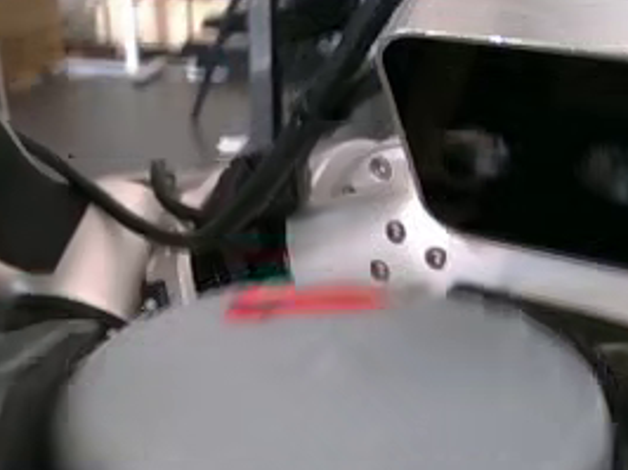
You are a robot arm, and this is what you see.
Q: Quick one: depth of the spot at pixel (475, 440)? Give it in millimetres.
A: 82 millimetres
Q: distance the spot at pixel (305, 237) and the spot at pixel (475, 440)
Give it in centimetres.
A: 14.4 centimetres
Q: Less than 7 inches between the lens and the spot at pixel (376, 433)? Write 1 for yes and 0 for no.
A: 1
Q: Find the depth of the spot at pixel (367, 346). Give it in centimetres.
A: 10.1 centimetres
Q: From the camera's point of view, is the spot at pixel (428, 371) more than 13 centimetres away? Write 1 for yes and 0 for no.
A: 0
